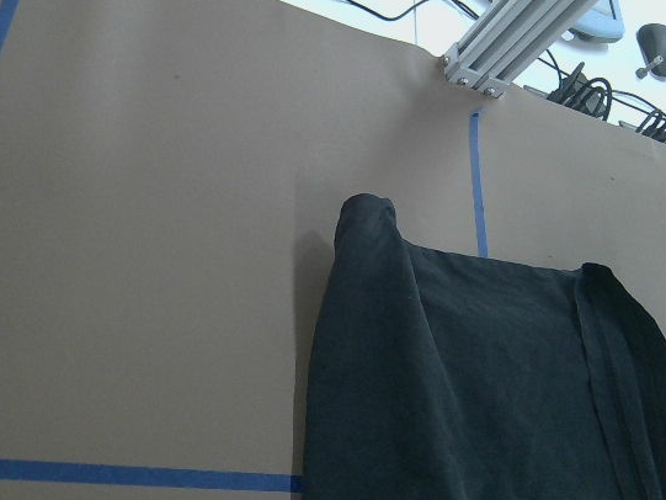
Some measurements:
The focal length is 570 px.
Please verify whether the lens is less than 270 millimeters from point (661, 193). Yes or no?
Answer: No.
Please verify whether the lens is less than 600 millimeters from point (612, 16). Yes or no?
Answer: No.
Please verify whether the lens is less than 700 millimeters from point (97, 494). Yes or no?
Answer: Yes.
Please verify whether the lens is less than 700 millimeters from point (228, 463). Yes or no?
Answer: Yes.
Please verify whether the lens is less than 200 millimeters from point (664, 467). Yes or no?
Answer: No.
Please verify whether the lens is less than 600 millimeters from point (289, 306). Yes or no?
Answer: Yes.
